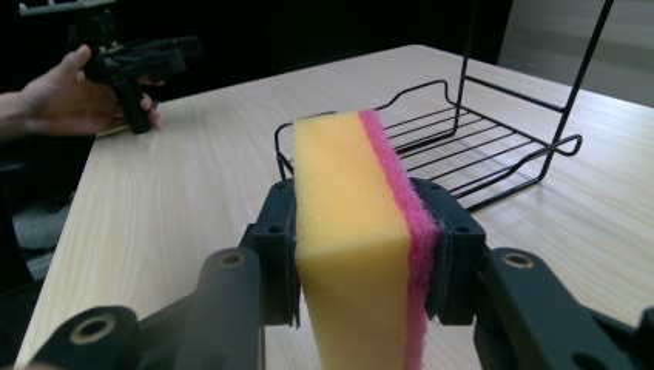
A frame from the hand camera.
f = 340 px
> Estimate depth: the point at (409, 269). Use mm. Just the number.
70
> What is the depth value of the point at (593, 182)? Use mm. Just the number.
274
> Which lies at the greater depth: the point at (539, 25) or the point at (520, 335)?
point at (539, 25)
